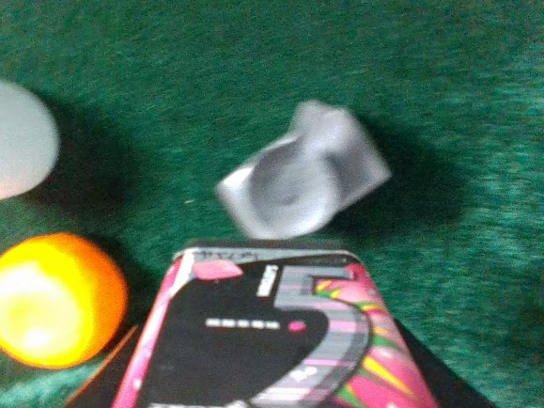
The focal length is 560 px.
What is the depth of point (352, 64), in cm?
31.1
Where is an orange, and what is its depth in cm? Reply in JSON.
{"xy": [51, 296], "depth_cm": 30.2}
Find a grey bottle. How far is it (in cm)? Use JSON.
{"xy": [304, 171], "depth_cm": 23.1}
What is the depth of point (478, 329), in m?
0.322
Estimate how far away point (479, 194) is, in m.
0.310
